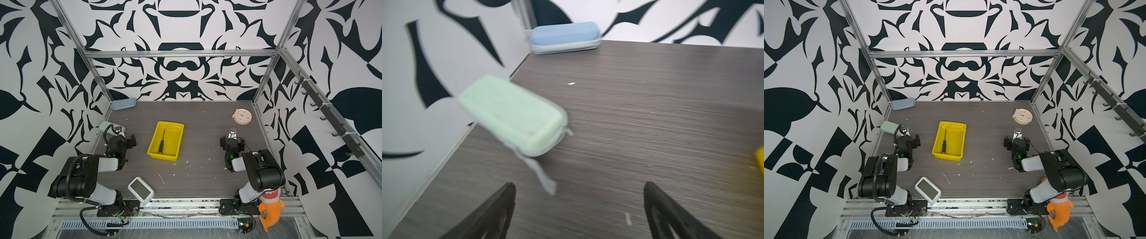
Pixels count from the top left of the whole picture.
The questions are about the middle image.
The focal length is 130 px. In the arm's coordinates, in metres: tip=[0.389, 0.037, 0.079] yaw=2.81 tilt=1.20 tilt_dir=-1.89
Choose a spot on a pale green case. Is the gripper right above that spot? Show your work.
Pale green case: pixel (510, 111)
Going straight down, the gripper lands at: (577, 210)
Gap right in the image ≈ -0.086 m
Gap up in the image ≈ 0.097 m
Image right, in the arm's axes = (cos(yaw), sin(yaw)) = (cos(2.81), sin(2.81)) = (-0.946, 0.326)
Image up, in the arm's axes = (-sin(yaw), cos(yaw)) = (-0.326, -0.946)
Move = gap right · image right + gap up · image up = -0.086 · (-0.946, 0.326) + 0.097 · (-0.326, -0.946) = (0.050, -0.120) m
Goal = tip + move = (0.389, 0.037) + (0.050, -0.120) = (0.439, -0.083) m
Length of the move = √(0.050² + (-0.120)²) = 0.130 m
Lined up (within 0.02 m)? 0.130 ≥ 0.02, so no
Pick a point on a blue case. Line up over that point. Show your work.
Blue case: pixel (563, 35)
Going straight down, the gripper lands at: (577, 210)
Gap right in the image ≈ -0.024 m
Gap up in the image ≈ 0.323 m
Image right, in the arm's axes = (cos(yaw), sin(yaw)) = (cos(2.81), sin(2.81)) = (-0.946, 0.326)
Image up, in the arm's axes = (-sin(yaw), cos(yaw)) = (-0.326, -0.946)
Move = gap right · image right + gap up · image up = -0.024 · (-0.946, 0.326) + 0.323 · (-0.326, -0.946) = (-0.083, -0.313) m
Goal = tip + move = (0.389, 0.037) + (-0.083, -0.313) = (0.306, -0.276) m
Length of the move = √((-0.083)² + (-0.313)²) = 0.324 m
Lined up already (within 0.02 m)? 0.324 ≥ 0.02, so no
